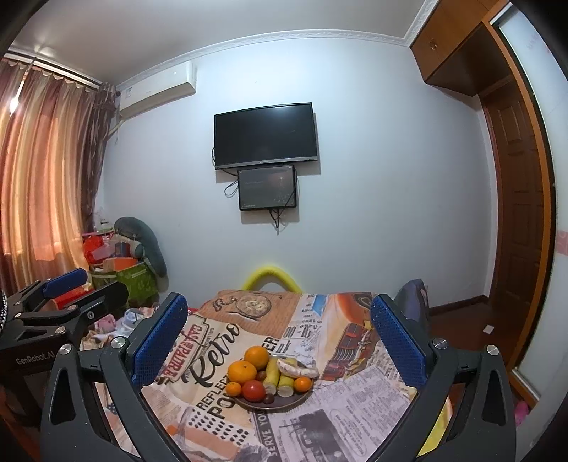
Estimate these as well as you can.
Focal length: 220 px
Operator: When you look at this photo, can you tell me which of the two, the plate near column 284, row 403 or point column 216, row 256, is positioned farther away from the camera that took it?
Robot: point column 216, row 256
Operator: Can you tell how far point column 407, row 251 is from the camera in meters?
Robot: 1.45
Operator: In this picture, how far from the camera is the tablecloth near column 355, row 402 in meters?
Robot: 0.34
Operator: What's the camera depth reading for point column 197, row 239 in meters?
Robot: 1.63
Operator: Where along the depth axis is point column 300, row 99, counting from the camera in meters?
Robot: 1.41
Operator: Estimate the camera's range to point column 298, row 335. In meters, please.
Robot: 0.62
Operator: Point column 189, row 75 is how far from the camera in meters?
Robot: 1.35
